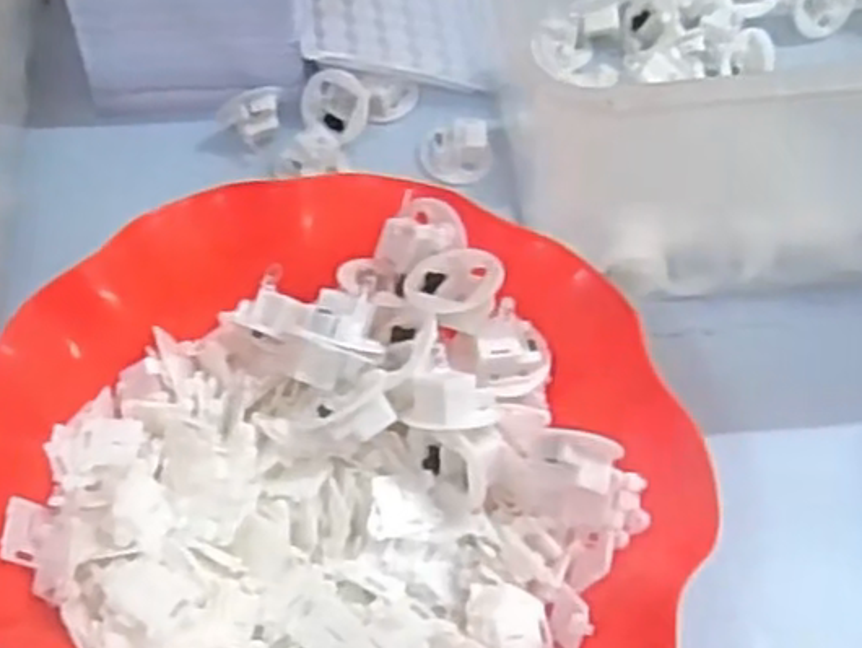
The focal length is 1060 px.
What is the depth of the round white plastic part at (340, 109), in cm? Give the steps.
Endpoints: (341, 69), (341, 143)
Actual size ~ 3.4 cm
Size in the image = 143 - 69 = 74 px
Distance from the camera = focal length * actual size / size in the image = 1060 * 3.4 / 74 = 48.7 cm
